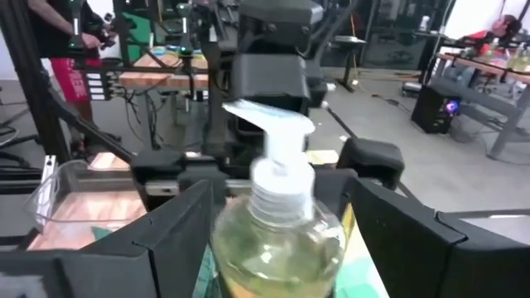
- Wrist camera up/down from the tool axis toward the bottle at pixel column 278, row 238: down
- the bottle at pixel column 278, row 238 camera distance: 4.4 in
